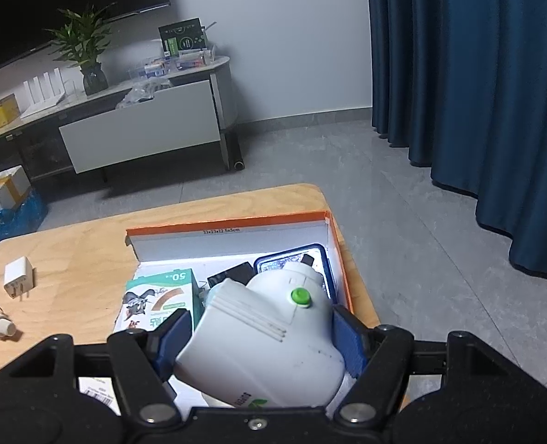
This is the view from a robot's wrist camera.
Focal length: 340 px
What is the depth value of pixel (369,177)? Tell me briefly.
The depth of pixel (369,177) is 125 centimetres.

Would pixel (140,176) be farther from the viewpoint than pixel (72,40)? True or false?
True.

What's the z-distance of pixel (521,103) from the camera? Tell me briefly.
Relative to the camera, pixel (521,103) sits at a depth of 68 centimetres.

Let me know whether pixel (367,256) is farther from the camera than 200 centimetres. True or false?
False.

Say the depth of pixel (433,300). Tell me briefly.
From the lens, pixel (433,300) is about 75 centimetres away.

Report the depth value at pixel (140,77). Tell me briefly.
Seen from the camera, pixel (140,77) lies at a depth of 123 centimetres.

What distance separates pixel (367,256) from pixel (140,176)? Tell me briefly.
The straight-line distance between pixel (367,256) and pixel (140,176) is 105 centimetres.

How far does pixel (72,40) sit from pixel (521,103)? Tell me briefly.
The segment joining pixel (521,103) and pixel (72,40) has a length of 154 centimetres.

